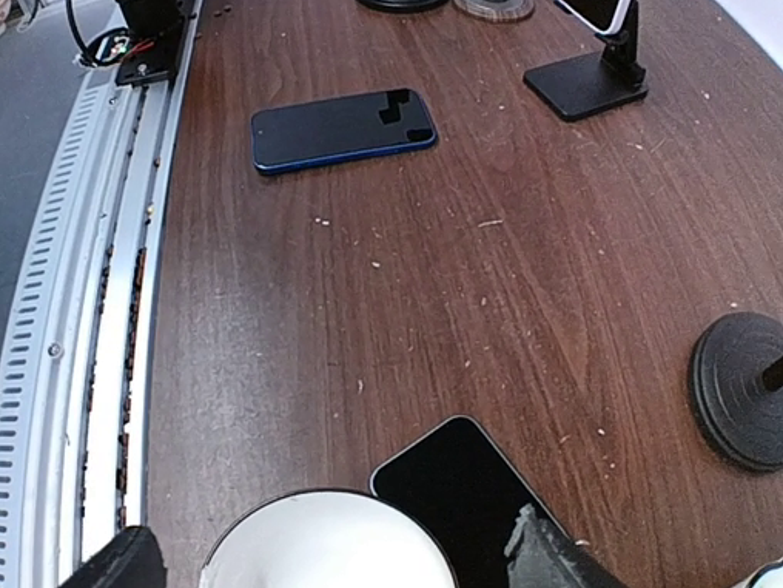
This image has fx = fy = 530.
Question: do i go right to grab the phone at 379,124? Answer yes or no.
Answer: yes

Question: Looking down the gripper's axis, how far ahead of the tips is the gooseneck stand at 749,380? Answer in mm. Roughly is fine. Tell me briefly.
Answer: 144 mm from the fingertips.

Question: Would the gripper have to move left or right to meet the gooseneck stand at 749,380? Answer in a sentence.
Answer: Pretty sure it's right.

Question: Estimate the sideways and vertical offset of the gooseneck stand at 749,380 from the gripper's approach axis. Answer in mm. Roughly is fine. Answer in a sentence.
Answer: Shift 267 mm right and 76 mm down.

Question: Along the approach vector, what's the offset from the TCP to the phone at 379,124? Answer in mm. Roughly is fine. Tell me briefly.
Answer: Estimated 369 mm.

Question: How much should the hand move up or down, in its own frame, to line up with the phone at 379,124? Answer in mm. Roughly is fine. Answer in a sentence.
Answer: Move 34 mm up.

